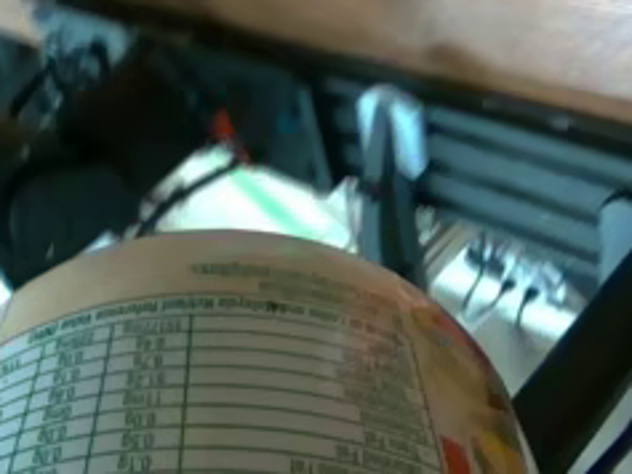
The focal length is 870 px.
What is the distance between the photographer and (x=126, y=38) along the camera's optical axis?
0.43 meters

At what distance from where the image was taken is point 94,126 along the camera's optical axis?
377mm

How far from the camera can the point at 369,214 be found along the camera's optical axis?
35.3 centimetres

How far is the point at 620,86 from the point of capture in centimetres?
29.3

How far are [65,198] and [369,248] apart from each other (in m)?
0.13

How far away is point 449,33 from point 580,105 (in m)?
0.05

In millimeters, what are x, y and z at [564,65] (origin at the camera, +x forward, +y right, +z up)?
(303, 83, 58)

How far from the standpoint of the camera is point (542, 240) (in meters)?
0.32

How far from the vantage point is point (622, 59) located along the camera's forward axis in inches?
11.26

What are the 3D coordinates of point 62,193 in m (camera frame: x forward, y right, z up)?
(0.352, -0.106, 0.018)

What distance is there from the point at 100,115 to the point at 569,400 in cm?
23.4

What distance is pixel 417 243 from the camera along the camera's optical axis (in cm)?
35.5

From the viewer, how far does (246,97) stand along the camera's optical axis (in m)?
0.39

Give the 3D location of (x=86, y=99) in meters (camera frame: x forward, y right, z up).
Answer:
(0.385, -0.105, 0.063)

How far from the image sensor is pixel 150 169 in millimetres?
392
